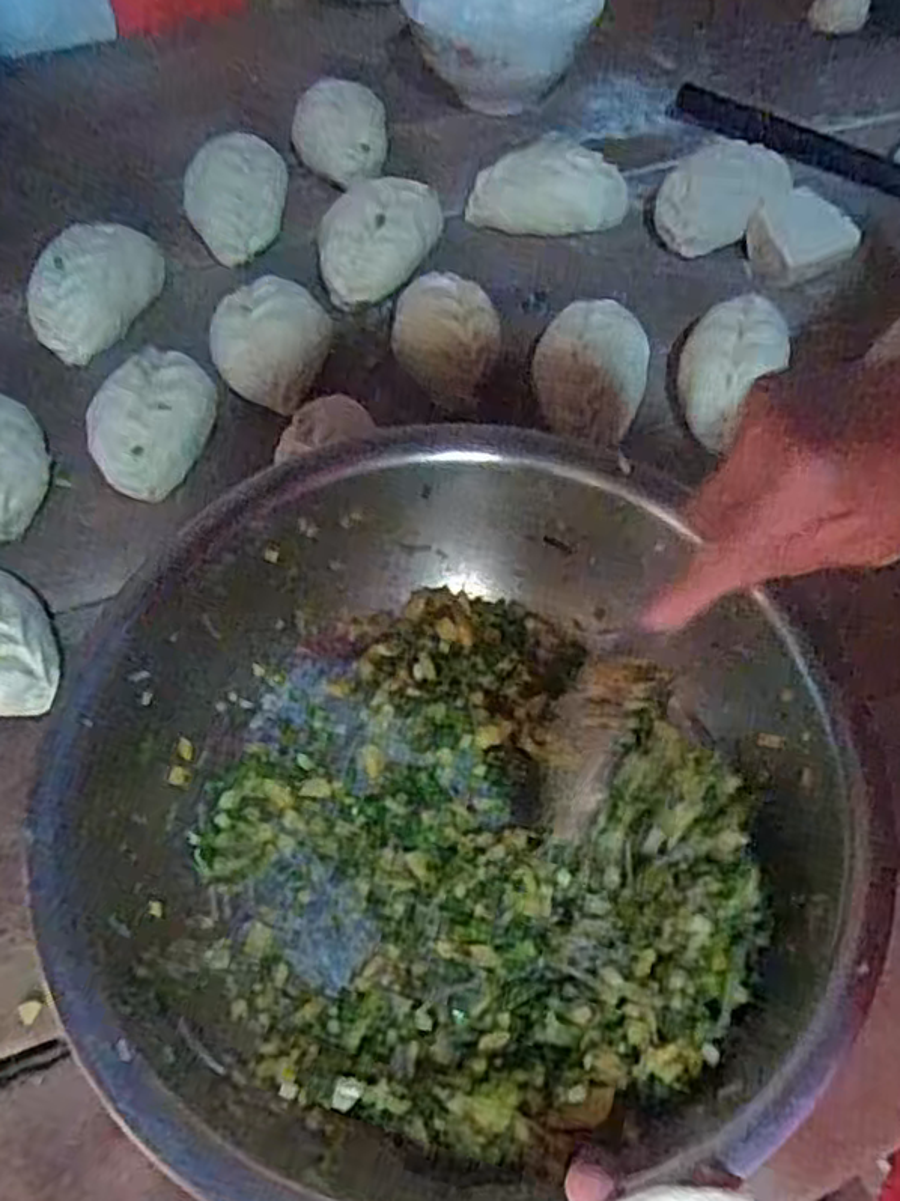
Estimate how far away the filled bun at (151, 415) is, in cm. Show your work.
Edge pixels: (191, 358), (108, 485)
Physical span: about 9.0 cm
Apparent span = sqrt((191 - 108)^2 + (485 - 358)^2) = 152 px
Focal length: about 960 px
Distance = focal length * physical span / apparent span = 960 * 9.0 / 152 = 56.8 cm
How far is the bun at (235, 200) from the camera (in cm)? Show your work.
Edge pixels: (235, 132), (235, 267)
Physical span: about 9.4 cm
Apparent span = 267 - 132 = 135 px
Distance = focal length * physical span / apparent span = 960 * 9.4 / 135 = 66.8 cm
